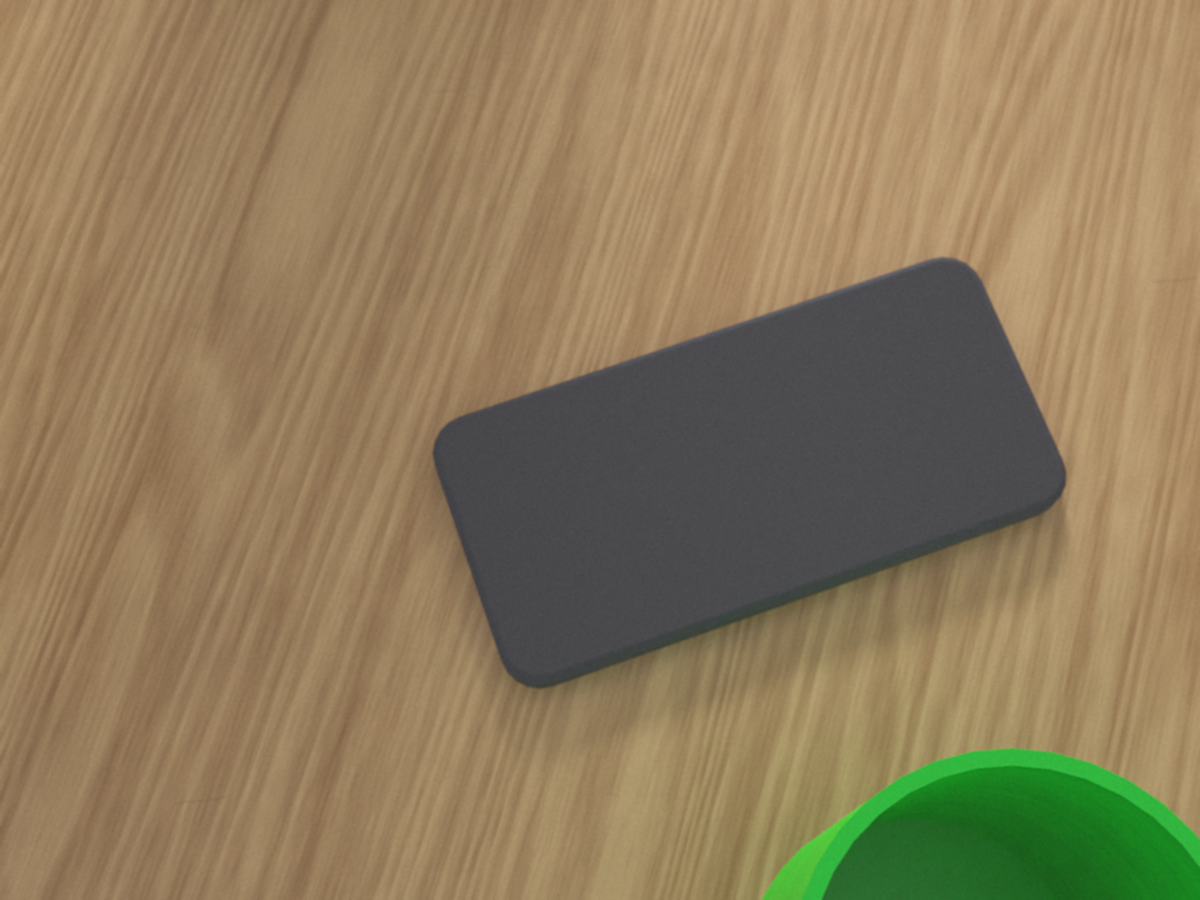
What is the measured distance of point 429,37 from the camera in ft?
1.517

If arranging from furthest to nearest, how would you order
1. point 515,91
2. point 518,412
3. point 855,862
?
point 515,91 → point 518,412 → point 855,862

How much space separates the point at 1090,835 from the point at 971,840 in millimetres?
62

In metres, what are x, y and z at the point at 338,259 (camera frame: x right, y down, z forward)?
(-0.067, -0.049, 0.443)

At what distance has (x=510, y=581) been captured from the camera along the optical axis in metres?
0.410

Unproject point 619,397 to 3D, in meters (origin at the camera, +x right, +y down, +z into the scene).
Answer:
(0.005, -0.013, 0.424)

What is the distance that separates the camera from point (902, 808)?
1.188 feet

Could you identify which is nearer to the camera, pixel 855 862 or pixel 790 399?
pixel 855 862

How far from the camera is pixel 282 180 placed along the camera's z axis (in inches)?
17.72

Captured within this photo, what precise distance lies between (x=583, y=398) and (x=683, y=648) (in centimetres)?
6.5

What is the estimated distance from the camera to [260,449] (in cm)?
42.9

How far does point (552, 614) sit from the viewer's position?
1.338 feet

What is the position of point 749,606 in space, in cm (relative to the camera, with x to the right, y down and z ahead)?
(3.5, 3.7, 40.8)

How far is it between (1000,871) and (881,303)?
138 millimetres

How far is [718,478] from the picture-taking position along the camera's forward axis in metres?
0.417

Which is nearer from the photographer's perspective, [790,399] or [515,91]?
[790,399]

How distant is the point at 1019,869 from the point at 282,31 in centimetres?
28.2

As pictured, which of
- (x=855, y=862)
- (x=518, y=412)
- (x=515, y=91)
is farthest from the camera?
(x=515, y=91)

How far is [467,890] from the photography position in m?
0.397

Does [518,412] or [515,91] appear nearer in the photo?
[518,412]

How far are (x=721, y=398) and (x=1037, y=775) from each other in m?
0.142

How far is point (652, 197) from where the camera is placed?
44.8 cm

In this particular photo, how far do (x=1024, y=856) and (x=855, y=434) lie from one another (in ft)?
0.345
